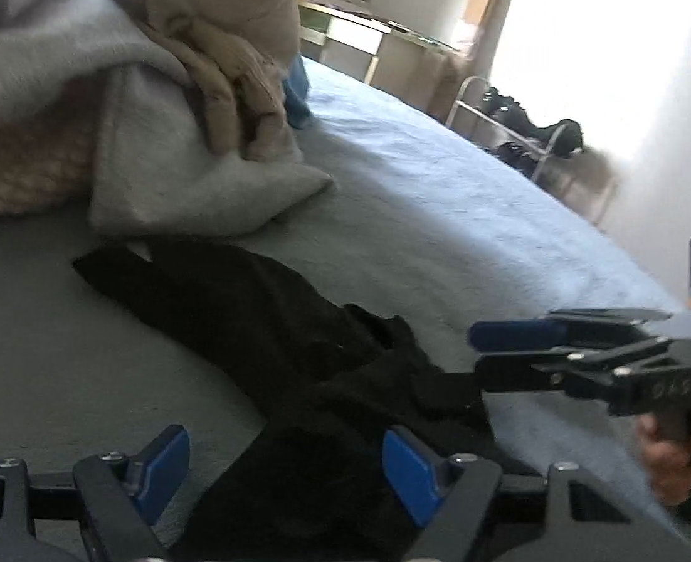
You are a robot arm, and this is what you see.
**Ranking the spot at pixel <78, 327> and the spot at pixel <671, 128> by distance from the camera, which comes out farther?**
The spot at pixel <671, 128>

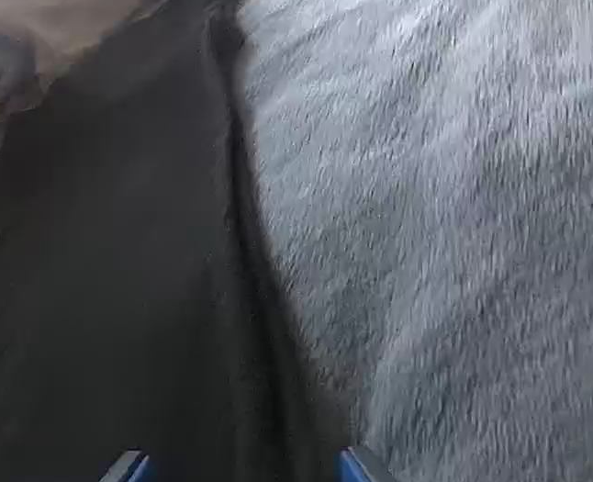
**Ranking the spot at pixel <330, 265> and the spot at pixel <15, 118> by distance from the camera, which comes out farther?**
The spot at pixel <15, 118>

